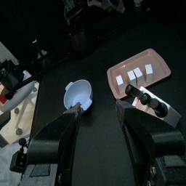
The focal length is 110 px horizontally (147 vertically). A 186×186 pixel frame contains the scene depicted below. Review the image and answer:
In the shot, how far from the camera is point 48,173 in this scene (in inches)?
2.72

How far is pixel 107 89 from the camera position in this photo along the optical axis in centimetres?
49.8

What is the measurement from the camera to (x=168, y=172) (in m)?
0.067

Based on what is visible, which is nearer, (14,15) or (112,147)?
(112,147)

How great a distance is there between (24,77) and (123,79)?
29.46 inches

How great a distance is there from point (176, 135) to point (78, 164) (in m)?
0.347

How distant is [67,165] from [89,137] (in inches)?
12.22

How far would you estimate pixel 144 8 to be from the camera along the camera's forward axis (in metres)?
0.783

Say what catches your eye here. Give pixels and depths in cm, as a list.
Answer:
- round pale bowl [78,93]: 51.7 cm

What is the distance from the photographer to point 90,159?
36.3 centimetres

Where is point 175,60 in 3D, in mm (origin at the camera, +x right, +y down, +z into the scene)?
(331, -96, 457)

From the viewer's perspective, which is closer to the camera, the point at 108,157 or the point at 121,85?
the point at 108,157

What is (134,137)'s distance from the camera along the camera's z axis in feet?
0.376

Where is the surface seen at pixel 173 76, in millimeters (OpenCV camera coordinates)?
(298, -46, 423)

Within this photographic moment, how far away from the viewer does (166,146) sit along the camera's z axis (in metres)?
0.071

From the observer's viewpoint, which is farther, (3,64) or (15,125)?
(15,125)

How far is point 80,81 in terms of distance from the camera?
50.9cm

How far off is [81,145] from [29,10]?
2.397 ft
